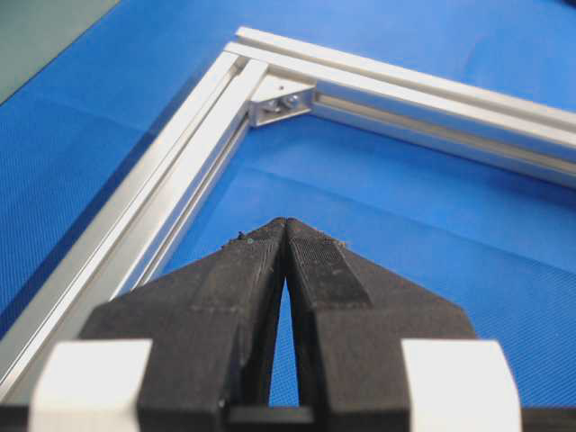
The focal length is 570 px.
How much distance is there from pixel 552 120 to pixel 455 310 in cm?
27.6

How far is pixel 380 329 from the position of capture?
70mm

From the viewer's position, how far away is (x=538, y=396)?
232 millimetres

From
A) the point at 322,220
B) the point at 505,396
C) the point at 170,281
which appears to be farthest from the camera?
the point at 322,220

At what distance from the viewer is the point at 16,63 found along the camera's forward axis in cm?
35.2

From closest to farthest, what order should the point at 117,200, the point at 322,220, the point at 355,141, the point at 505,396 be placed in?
the point at 505,396 < the point at 117,200 < the point at 322,220 < the point at 355,141

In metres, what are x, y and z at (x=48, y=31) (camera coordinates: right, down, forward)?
(-0.152, -0.119, 0.377)

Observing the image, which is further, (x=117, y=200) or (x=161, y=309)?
(x=117, y=200)

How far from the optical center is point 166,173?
0.269 metres

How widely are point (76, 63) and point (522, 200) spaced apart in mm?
275

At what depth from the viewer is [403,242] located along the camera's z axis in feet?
0.917

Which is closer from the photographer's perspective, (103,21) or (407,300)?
(407,300)

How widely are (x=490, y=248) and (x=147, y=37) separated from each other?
0.834 ft

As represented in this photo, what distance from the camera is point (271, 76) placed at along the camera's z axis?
32.8cm

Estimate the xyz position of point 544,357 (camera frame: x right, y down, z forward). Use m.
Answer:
(0.114, 0.062, 0.244)

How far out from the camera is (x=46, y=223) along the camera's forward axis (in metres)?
0.272

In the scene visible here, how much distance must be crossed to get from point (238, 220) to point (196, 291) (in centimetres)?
19.6

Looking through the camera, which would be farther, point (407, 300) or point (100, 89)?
point (100, 89)

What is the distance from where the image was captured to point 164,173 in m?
0.266

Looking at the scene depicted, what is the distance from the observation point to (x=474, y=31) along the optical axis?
0.413 metres

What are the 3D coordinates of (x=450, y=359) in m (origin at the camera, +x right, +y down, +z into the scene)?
(0.020, 0.017, 0.065)

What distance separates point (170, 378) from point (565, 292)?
25.3cm
